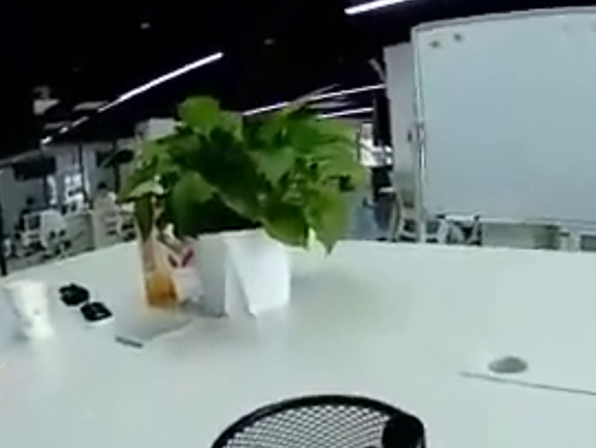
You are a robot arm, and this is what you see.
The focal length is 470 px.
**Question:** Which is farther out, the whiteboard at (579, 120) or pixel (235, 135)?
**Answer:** whiteboard at (579, 120)

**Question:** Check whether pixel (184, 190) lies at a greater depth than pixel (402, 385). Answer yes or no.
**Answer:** yes

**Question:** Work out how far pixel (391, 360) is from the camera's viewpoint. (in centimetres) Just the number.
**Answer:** 47.1

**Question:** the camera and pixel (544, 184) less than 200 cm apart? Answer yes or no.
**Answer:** yes

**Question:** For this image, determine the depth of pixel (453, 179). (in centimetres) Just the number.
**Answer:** 129.3

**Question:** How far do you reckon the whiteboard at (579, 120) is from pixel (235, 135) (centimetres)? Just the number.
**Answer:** 91.4

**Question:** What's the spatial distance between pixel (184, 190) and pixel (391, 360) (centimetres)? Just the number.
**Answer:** 32.6

